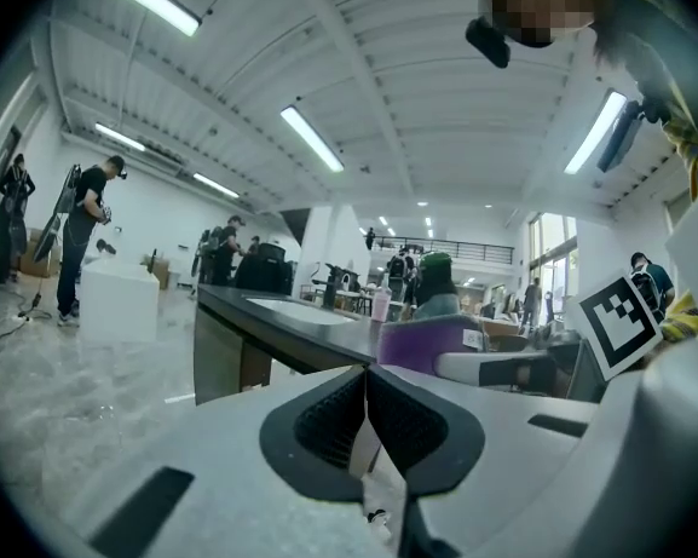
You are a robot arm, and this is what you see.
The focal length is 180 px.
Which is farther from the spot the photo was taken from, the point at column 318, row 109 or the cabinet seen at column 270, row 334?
point at column 318, row 109
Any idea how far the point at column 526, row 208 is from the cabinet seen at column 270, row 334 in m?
3.91
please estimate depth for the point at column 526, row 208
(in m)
2.21
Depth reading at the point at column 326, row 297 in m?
0.85
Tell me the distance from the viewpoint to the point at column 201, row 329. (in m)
0.63
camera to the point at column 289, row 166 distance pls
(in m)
2.97
